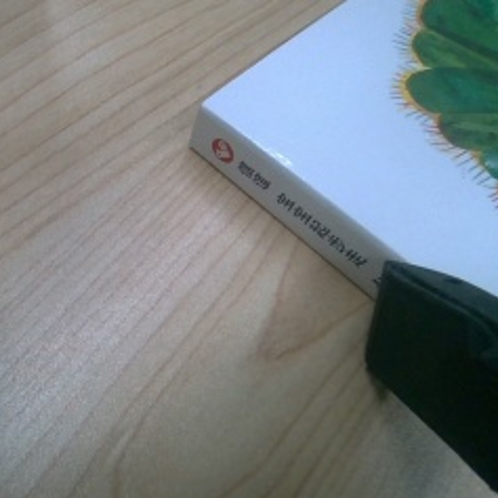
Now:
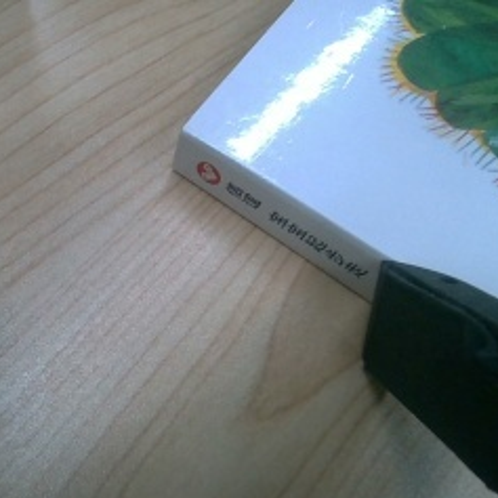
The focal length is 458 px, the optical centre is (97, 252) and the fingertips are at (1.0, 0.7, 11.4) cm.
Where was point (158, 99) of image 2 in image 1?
[170, 67]
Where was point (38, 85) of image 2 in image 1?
[54, 53]
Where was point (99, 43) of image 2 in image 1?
[112, 14]
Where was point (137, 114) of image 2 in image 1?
[150, 81]
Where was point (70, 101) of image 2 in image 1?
[85, 68]
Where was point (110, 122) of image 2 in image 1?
[124, 88]
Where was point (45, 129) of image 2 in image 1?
[61, 94]
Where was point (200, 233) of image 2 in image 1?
[208, 208]
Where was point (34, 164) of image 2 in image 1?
[52, 126]
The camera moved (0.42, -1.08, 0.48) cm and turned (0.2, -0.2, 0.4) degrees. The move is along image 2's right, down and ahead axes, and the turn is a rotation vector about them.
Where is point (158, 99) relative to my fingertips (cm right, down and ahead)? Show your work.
In image 1: (170, 67)
Lens distortion: small
With the camera's turn undone = (170, 67) rotated by (-0.2, 0.2, -0.4) degrees = (170, 68)
Parallax in y = 68 - 99 = -31 px
Pixels from centre = 68 - 252 = -184 px
Depth = (focal length * move down - pixels from centre * move ahead) / parallax = (458 * (-1.08) - (-184) * 0.48) / (-31) = (-494.64 - (-88.32)) / (-31) = -406.32 / (-31) = 13.1 cm
Right of the camera = (x - centre x) * depth / focal length = (158 - 97) * 13.1 / 458 = 1.7 cm
Down from the camera = (y - centre y) * depth / focal length = (99 - 252) * 13.1 / 458 = -4.4 cm
Offset = (right, down, depth) - fingertips = (1.7, -4.4, 13.1) - (1.0, 0.7, 11.4) = (0.7, -5.1, 1.7) cm
Would closing now pinch that exact spot? no
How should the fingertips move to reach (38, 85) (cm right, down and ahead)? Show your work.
In image 1: (54, 53)
Lens distortion: small
With the camera's turn undone = (54, 53) rotated by (-0.2, 0.2, -0.4) degrees = (54, 55)
Parallax in y = 55 - 85 = -30 px
Pixels from centre = 55 - 252 = -197 px
Depth = (focal length * move down - pixels from centre * move ahead) / parallax = (458 * (-1.08) - (-197) * 0.48) / (-30) = (-494.64 - (-94.56)) / (-30) = -400.08 / (-30) = 13.3 cm
Right of the camera = (x - centre x) * depth / focal length = (38 - 97) * 13.3 / 458 = -1.7 cm
Down from the camera = (y - centre y) * depth / focal length = (85 - 252) * 13.3 / 458 = -4.8 cm
Offset = (right, down, depth) - fingertips = (-1.7, -4.8, 13.3) - (1.0, 0.7, 11.4) = (-2.7, -5.5, 1.9) cm
Would closing now pinch that exact spot? no
